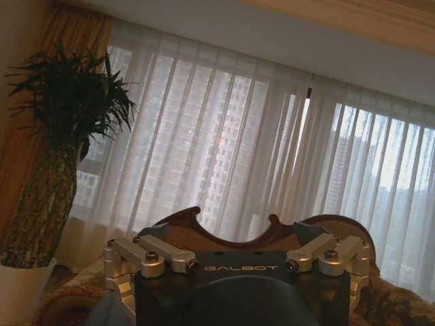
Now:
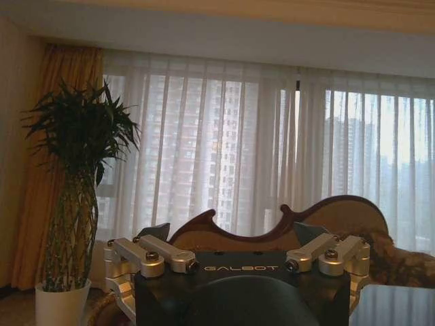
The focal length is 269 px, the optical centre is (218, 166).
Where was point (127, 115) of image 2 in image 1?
[125, 92]
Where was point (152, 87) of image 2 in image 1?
[158, 68]
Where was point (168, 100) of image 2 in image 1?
[173, 84]
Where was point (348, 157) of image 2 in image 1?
[347, 175]
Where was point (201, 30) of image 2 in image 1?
[219, 16]
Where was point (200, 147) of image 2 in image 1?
[199, 138]
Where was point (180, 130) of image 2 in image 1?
[180, 118]
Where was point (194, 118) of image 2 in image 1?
[197, 108]
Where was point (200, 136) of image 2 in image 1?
[200, 128]
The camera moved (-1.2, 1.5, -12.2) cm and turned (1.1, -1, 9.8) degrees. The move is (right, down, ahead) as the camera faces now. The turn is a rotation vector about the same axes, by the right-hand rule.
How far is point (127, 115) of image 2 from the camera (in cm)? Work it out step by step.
Match in image 1: (125, 92)
Lens distortion: small
Without the rotation = (125, 92) rotated by (-1.1, 1, -9.8) degrees = (120, 114)
Shift in x = 120 − 127 = -7 px, too small to triangulate
Depth by eye ≈ 202.5 cm
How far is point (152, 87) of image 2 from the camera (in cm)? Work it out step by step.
Match in image 1: (158, 68)
Lens distortion: small
Without the rotation = (158, 68) rotated by (-1.1, 1, -9.8) degrees = (148, 85)
Shift in x = 148 − 152 = -4 px, too small to triangulate
Depth by eye ≈ 268.5 cm
